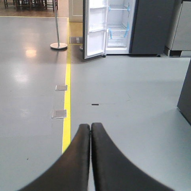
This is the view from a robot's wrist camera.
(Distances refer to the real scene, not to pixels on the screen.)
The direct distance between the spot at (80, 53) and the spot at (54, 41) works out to 0.7 m.
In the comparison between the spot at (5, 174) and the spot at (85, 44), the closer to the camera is the spot at (5, 174).
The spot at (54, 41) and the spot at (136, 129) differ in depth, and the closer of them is the spot at (136, 129).
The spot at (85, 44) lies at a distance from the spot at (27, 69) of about 0.8 m.
